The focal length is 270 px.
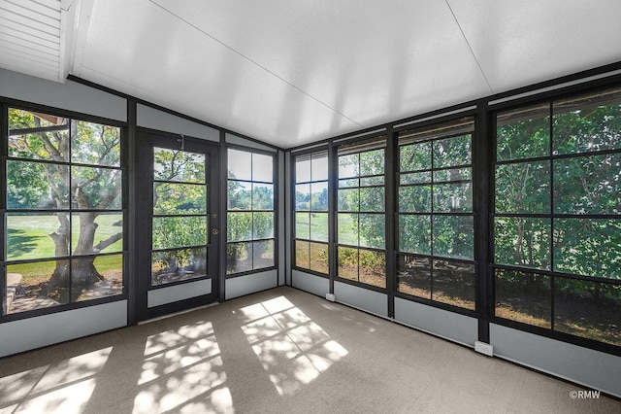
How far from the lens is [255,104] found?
10.2 feet

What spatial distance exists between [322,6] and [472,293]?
284 centimetres

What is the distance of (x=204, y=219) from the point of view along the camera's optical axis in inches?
152

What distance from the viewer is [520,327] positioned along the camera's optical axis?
7.82ft

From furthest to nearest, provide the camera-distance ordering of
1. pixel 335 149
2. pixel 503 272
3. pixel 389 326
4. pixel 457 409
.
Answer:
1. pixel 335 149
2. pixel 389 326
3. pixel 503 272
4. pixel 457 409

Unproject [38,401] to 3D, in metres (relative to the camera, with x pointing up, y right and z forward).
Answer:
(-1.41, -1.97, 1.92)

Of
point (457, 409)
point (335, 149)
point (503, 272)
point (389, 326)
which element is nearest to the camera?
point (457, 409)

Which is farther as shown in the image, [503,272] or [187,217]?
[187,217]

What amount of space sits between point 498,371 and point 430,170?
198 centimetres

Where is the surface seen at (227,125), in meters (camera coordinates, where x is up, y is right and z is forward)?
(1.20, -1.23, 3.93)

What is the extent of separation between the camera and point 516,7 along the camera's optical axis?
151 cm

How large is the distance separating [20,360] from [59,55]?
2743 mm

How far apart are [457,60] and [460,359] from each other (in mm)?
2574

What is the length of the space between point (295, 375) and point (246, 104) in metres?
2.85

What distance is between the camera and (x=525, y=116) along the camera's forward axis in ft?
7.95

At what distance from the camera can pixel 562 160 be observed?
7.32 ft

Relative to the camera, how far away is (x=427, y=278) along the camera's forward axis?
9.96ft

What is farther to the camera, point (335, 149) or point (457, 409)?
point (335, 149)

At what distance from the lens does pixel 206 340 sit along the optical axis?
2807 mm

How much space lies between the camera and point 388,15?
1.64 m

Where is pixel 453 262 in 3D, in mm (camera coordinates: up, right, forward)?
(-596, 1529, 2838)

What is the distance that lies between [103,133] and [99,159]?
0.31 metres

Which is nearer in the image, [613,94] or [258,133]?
[613,94]
